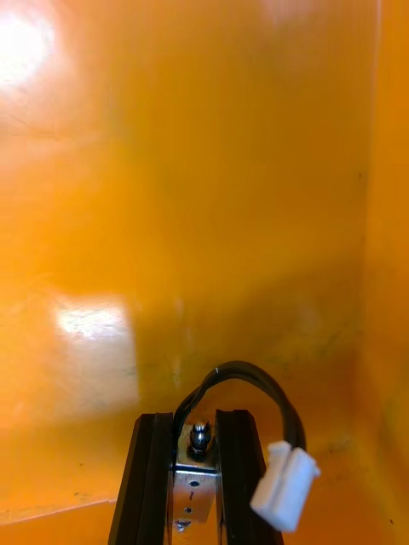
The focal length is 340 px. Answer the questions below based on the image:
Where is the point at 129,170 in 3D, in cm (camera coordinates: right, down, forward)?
(-1.4, -1.9, 6.9)

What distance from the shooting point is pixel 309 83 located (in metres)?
0.064

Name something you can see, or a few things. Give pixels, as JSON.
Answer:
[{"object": "white plug", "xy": [285, 488]}]

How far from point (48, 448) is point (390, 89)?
139mm

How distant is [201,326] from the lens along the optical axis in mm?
92

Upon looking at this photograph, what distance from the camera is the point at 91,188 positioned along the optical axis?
0.230 ft

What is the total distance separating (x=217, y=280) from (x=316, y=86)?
0.047 meters

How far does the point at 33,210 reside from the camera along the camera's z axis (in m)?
0.071

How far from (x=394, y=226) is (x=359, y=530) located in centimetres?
10.4

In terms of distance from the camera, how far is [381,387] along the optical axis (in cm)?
10.0

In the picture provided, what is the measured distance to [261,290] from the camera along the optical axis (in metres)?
0.088

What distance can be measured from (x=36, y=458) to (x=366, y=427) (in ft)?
0.376

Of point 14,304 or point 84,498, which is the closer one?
point 14,304

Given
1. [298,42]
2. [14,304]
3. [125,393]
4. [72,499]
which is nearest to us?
[298,42]

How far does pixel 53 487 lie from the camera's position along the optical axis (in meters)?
0.124

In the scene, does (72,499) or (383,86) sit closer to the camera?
(383,86)

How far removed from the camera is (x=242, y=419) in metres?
0.094

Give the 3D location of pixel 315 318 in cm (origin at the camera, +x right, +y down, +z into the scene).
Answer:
(3.4, 1.6, 9.5)
